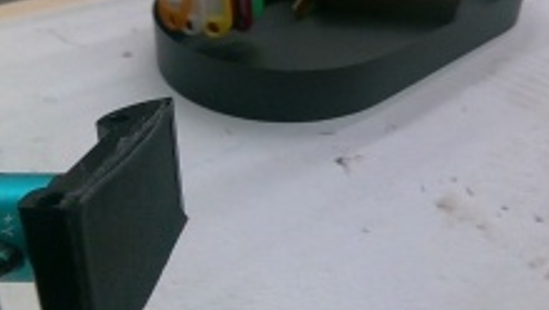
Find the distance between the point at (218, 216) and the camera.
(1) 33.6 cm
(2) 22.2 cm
2
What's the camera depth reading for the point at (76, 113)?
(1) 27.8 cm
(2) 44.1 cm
1
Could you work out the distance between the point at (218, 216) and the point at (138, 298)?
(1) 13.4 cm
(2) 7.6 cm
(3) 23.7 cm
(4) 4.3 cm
1
